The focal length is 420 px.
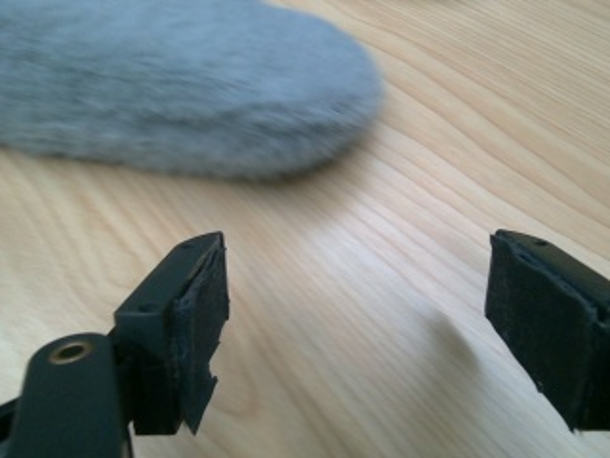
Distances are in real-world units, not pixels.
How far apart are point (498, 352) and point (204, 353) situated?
0.079m

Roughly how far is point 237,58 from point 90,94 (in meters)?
0.045

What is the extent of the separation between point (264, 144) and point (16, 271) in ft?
0.274

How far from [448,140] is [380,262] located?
5.6 centimetres

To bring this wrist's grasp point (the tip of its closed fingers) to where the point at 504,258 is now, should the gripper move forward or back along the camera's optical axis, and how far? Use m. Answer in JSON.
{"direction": "back", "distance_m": 0.025}

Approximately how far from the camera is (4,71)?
0.130 m

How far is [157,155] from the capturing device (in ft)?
0.432

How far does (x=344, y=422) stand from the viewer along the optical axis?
10.3 cm

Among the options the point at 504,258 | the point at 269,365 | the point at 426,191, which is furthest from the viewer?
the point at 426,191

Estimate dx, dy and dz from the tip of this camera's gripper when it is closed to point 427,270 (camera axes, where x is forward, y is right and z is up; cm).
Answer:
(1.1, 2.4, -0.6)

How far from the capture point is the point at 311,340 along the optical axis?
0.373ft

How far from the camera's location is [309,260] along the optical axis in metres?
0.126

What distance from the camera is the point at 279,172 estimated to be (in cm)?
12.9

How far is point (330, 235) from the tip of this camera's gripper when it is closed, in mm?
19

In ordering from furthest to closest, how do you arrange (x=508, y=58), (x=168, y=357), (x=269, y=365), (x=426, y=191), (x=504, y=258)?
(x=508, y=58)
(x=426, y=191)
(x=269, y=365)
(x=504, y=258)
(x=168, y=357)

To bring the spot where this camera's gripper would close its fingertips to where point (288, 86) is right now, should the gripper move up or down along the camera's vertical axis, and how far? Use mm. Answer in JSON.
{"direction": "up", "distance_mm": 47}

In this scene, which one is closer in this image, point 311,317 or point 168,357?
point 168,357

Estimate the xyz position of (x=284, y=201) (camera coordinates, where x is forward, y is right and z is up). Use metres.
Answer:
(0.137, -0.006, 0.009)

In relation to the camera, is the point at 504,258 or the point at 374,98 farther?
the point at 374,98

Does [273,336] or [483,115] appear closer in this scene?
[273,336]

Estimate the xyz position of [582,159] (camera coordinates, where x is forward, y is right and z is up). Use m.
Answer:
(0.142, 0.098, 0.025)

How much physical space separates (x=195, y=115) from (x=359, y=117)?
48mm

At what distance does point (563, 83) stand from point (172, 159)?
15.3cm

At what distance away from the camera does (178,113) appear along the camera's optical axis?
0.391 ft

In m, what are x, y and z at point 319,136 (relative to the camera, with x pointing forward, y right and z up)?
(0.121, 0.004, 0.027)

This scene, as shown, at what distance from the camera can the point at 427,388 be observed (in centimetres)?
10.6

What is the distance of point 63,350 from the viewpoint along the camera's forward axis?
6.2 cm
